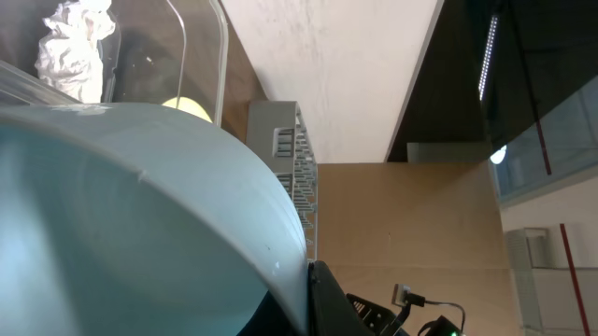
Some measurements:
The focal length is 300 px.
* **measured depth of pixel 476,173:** 1174 mm
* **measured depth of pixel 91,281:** 121 mm
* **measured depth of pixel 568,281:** 2170 mm
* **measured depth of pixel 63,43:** 198 mm
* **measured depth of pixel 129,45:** 258 mm
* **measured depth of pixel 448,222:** 1138 mm
